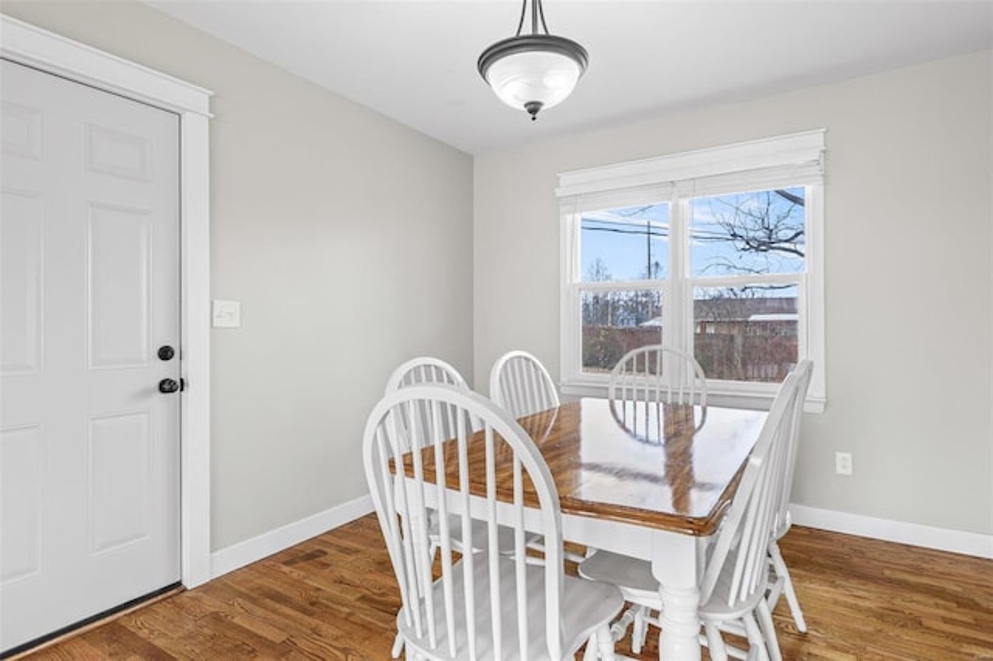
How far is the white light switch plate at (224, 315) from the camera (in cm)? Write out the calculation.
Opposite edges: (211, 313), (241, 313)
Actual span ≈ 13.8 cm
Apparent span = 241 - 211 = 30 px
Focal length ≈ 540 px
Distance from the camera = focal length · actual span / apparent span = 540 · 13.8 / 30 = 248.4 cm
